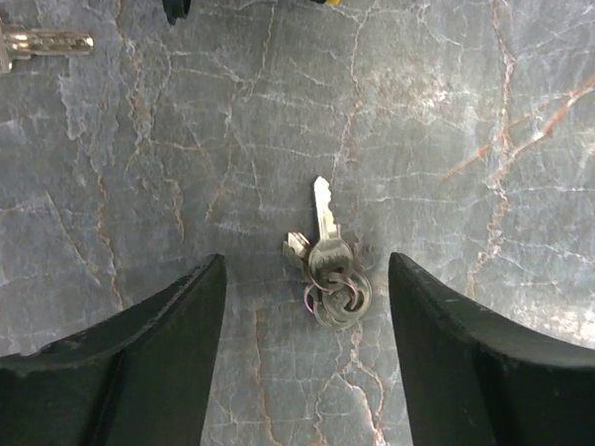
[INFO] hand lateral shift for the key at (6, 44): left: 92 mm
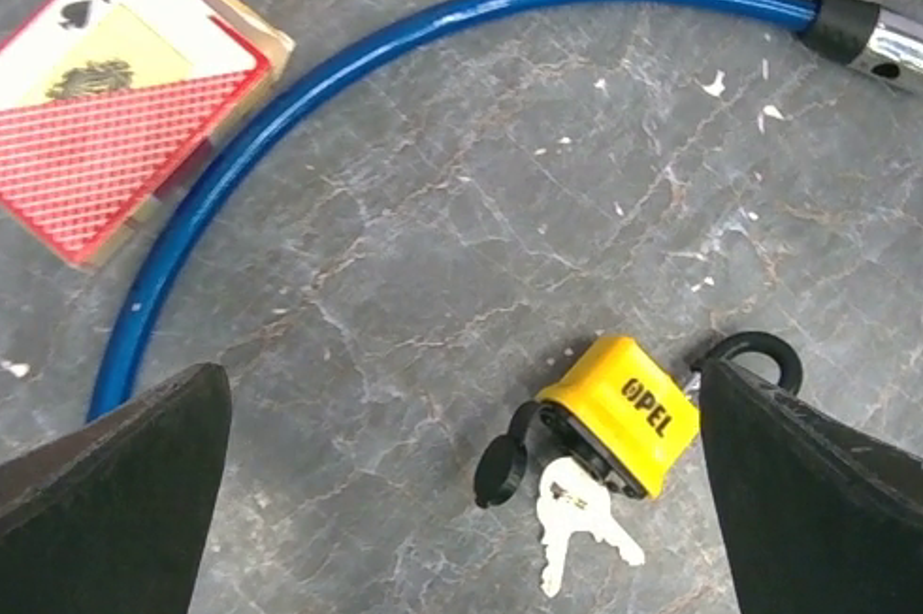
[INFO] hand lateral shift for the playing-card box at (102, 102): left: 113 mm
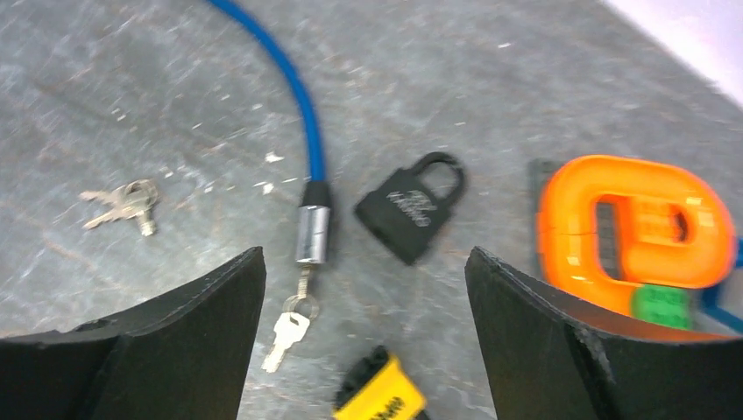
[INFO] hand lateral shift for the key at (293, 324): left: 50 mm
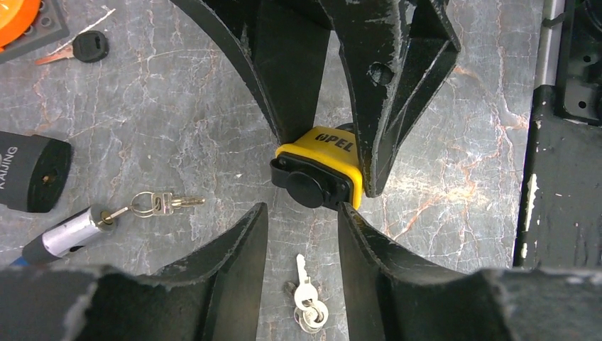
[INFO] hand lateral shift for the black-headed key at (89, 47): left: 180 mm
